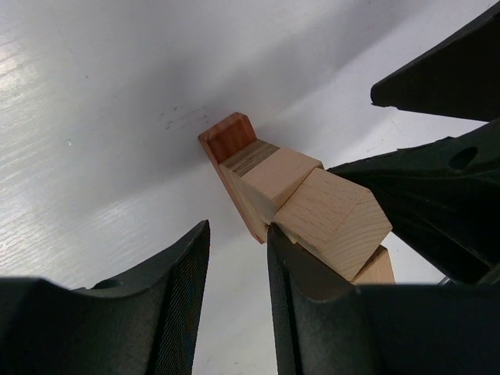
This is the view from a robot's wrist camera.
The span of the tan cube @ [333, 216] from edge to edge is 0.040 m.
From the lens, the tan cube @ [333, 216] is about 0.113 m away.
